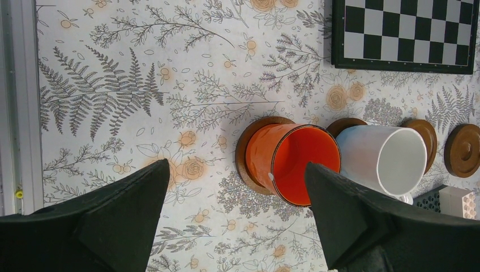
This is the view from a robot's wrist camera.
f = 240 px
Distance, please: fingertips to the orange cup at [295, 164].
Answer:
It measures 8.0 inches.
